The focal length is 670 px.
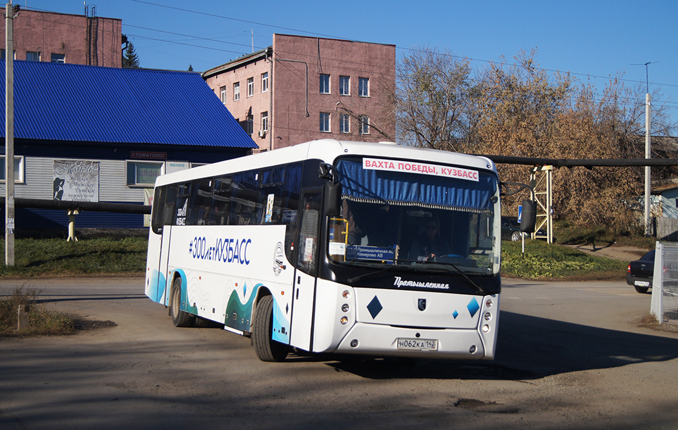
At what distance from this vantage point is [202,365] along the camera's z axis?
9156mm

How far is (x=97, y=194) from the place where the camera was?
32750mm

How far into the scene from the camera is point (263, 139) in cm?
5959

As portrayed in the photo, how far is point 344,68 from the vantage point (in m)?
58.8

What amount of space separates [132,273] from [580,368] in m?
19.3

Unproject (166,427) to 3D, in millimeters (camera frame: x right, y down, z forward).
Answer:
(-1583, 1941, 6141)

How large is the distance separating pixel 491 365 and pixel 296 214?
389 cm

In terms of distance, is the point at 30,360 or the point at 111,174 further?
the point at 111,174

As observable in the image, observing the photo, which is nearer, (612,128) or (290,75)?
(612,128)

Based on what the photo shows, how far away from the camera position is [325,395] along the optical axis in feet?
25.0

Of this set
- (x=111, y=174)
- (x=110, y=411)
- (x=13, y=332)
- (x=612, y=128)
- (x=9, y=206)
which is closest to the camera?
(x=110, y=411)

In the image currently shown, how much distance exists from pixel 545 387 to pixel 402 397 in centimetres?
208

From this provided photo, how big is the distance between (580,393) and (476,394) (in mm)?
1343

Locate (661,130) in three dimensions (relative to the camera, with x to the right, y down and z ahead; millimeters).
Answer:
(24446, -6362, 50781)

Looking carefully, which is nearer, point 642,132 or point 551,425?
point 551,425

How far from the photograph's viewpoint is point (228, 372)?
8.77 m

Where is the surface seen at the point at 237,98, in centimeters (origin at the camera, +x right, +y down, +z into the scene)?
(-978, -1118, 6444)

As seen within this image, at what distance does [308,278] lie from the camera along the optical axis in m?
8.22

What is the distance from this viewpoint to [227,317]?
1055 cm

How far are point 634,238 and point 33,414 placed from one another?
137ft

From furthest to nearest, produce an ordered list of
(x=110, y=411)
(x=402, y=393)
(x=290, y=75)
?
(x=290, y=75), (x=402, y=393), (x=110, y=411)

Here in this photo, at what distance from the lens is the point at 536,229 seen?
40.3 meters

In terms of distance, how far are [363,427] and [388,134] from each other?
50047 mm
